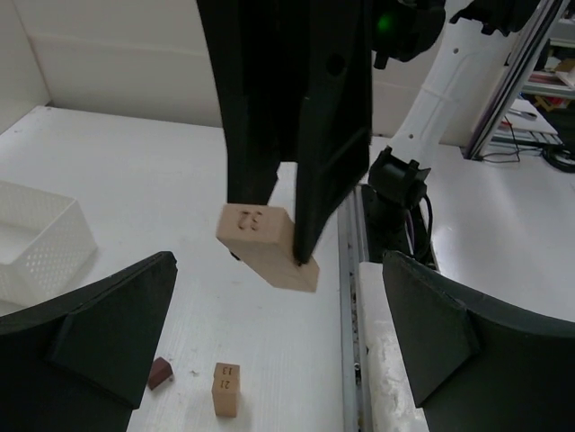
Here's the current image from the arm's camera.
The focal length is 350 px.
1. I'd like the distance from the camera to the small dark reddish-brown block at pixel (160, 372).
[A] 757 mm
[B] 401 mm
B
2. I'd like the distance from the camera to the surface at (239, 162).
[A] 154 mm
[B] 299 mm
A
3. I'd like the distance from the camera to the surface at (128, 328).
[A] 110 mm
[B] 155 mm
A
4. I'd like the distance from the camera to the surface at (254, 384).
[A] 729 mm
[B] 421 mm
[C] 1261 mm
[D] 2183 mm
B
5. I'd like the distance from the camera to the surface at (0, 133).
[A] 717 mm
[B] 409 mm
A
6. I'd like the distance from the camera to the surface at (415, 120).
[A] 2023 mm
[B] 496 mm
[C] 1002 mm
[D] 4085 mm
B
